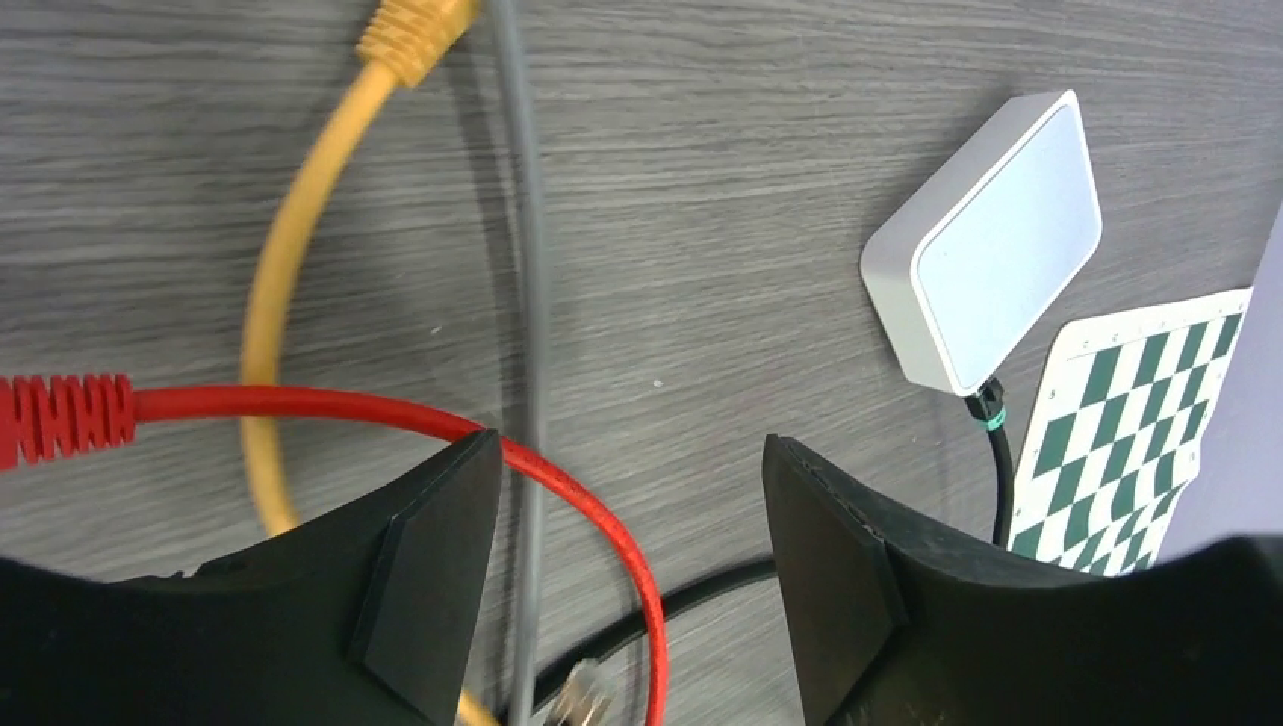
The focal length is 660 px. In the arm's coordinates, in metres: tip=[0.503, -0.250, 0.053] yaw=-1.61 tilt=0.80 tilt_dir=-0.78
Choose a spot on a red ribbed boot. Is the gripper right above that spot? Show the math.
Red ribbed boot: pixel (61, 421)
Spot straight below the gripper: (554, 398)
Gap right in the picture: about -0.097 m
Gap up in the picture: about 0.023 m (measured in the arm's xy plane; from this camera angle, the point appears below the landing spot)
Picture right, in the arm's axes = (cos(yaw), sin(yaw)) = (cos(-1.61), sin(-1.61)) = (-0.039, -0.999)
Picture up, in the arm's axes = (-sin(yaw), cos(yaw)) = (0.999, -0.039)
Move = gap right * picture right + gap up * picture up = -0.097 * (-0.039, -0.999) + 0.023 * (0.999, -0.039) = (0.027, 0.096) m
New position = tip + move = (0.503, -0.250) + (0.027, 0.096) = (0.530, -0.154) m
Distance to move = sqrt(0.027^2 + 0.096^2) = 0.100 m
Lined up (within 0.02 m)? 0.100 >= 0.02, so no
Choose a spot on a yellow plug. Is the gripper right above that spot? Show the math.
Yellow plug: pixel (409, 32)
Spot straight below the gripper: (554, 398)
Gap right in the picture: about -0.034 m
Gap up in the picture: about 0.085 m
Picture right, in the arm's axes = (cos(yaw), sin(yaw)) = (cos(-1.61), sin(-1.61)) = (-0.039, -0.999)
Picture up, in the arm's axes = (-sin(yaw), cos(yaw)) = (0.999, -0.039)
Move = gap right * picture right + gap up * picture up = -0.034 * (-0.039, -0.999) + 0.085 * (0.999, -0.039) = (0.086, 0.031) m
New position = tip + move = (0.503, -0.250) + (0.086, 0.031) = (0.589, -0.219) m
Distance to move = sqrt(0.086^2 + 0.031^2) = 0.091 m
Lined up (within 0.02 m)? 0.091 >= 0.02, so no
